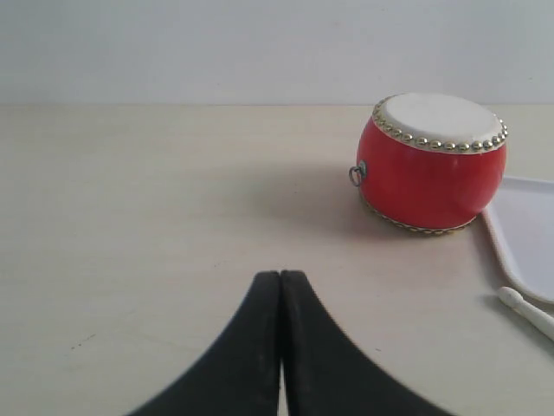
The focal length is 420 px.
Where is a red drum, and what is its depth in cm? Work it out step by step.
Pixel: (433, 165)
Opposite edges: (360, 138), (498, 184)
Span in the image = √((498 − 360)² + (184 − 138)²) = 145 px
True span ≈ 13.4 cm
Distance = focal length × true span / span in the image = 420 × 13.4 / 145 = 38.8 cm
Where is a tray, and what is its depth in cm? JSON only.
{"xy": [530, 247], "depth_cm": 40.9}
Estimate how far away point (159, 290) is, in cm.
35.3
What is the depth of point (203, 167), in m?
0.52
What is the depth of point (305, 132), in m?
0.61
